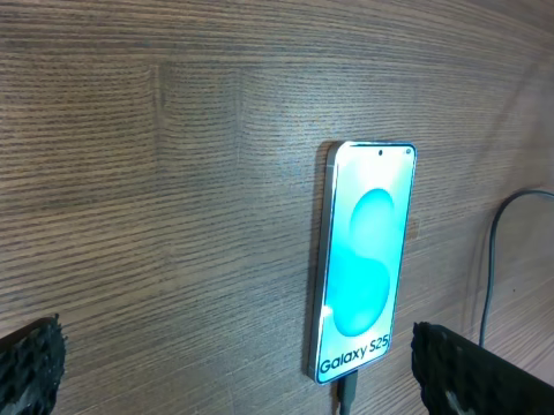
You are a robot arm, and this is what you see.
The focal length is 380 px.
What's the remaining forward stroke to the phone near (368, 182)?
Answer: 4.8 inches
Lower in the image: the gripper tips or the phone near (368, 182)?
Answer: the gripper tips
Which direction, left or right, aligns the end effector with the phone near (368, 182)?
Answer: right
